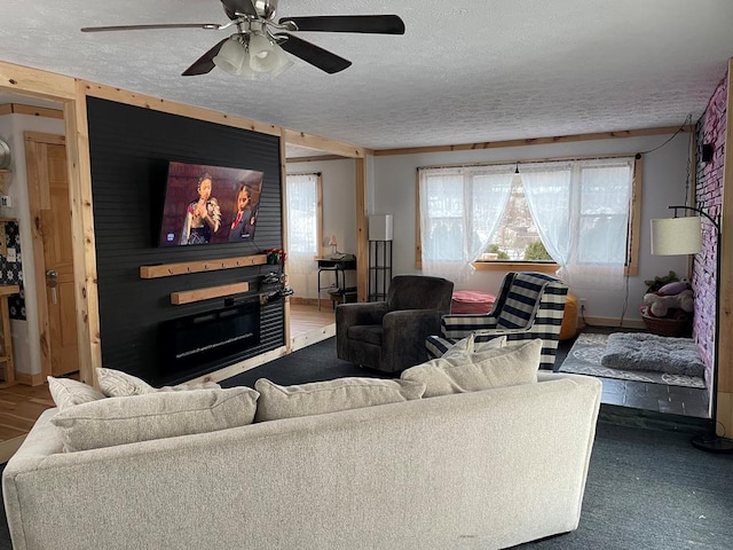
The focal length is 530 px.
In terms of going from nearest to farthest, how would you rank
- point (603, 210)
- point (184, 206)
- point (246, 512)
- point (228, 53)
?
point (246, 512), point (228, 53), point (184, 206), point (603, 210)

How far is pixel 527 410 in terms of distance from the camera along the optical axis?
6.87 ft

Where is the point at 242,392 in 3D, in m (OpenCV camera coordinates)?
(-0.43, 0.41, 1.84)

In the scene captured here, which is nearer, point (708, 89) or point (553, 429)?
point (553, 429)

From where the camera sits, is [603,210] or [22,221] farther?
[603,210]

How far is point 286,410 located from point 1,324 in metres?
4.06

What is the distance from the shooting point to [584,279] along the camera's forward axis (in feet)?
21.1

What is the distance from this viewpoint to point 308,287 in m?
8.38

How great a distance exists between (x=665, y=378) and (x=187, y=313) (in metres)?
3.85

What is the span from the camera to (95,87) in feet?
11.6

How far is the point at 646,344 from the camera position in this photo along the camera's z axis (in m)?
4.84

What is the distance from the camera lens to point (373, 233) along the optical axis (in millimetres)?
7297

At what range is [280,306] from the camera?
552 centimetres

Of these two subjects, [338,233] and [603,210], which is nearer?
[603,210]

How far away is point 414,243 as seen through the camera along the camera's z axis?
7453 millimetres

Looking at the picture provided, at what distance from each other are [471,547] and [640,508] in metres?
1.06

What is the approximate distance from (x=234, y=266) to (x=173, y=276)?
2.24 feet

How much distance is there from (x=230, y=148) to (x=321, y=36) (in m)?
2.35

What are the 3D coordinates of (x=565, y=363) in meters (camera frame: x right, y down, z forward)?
(1.75, 0.78, 4.67)

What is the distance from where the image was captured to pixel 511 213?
689cm

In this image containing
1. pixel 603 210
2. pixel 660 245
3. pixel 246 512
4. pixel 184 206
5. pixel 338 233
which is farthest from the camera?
pixel 338 233

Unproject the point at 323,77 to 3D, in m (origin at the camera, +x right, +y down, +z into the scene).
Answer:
(-0.28, -1.28, 3.43)

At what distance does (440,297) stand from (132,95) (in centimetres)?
299
